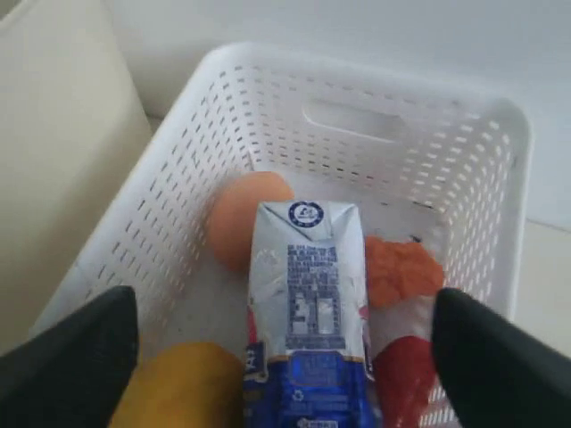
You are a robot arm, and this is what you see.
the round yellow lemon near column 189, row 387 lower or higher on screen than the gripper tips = Lower.
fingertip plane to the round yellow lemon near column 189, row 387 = 0.033 m.
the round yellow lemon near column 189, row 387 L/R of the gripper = Left.
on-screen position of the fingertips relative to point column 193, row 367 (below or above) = Above.
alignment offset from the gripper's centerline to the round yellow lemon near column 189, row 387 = Left: 0.037 m, down: 0.054 m.
